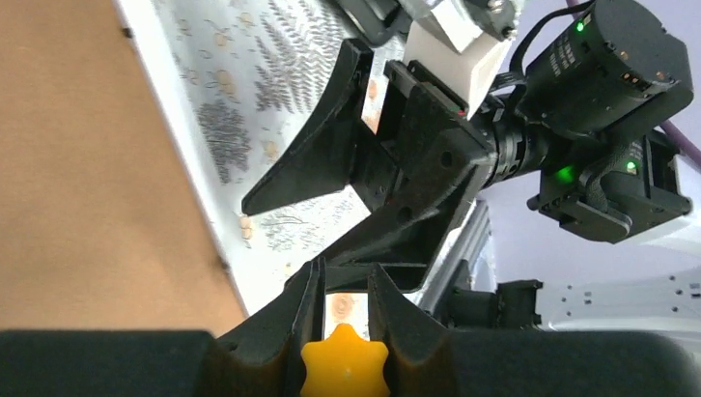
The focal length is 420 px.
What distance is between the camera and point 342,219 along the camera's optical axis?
0.389 metres

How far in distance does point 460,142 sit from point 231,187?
0.157m

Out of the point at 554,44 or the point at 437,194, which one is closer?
the point at 437,194

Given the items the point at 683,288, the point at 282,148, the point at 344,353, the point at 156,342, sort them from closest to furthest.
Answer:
the point at 156,342 → the point at 344,353 → the point at 282,148 → the point at 683,288

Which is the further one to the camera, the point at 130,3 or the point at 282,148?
the point at 282,148

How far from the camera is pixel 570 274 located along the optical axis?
2.811 ft

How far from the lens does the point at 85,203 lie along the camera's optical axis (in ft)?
0.571

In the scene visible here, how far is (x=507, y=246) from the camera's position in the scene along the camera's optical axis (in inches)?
35.46

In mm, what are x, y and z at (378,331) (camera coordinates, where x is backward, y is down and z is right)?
(-90, 29, 6)

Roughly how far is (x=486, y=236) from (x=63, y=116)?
802 millimetres

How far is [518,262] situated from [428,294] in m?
0.409

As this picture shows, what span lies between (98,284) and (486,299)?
20.98 inches

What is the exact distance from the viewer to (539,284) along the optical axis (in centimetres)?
54.6

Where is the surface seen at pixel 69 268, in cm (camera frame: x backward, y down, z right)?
(-16.8, 2.9, -11.5)

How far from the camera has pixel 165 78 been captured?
21.5 cm

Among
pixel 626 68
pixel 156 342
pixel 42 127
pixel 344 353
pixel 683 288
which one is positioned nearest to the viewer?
pixel 156 342

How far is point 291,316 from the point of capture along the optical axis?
90mm

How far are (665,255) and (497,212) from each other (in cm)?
30.7

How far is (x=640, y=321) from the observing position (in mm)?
435

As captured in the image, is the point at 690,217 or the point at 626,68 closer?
the point at 626,68

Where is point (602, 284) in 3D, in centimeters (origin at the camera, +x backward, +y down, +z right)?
(-48.4, 10.2, 29.9)

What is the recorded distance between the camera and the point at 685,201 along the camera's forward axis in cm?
26.5

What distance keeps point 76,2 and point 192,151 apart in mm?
79
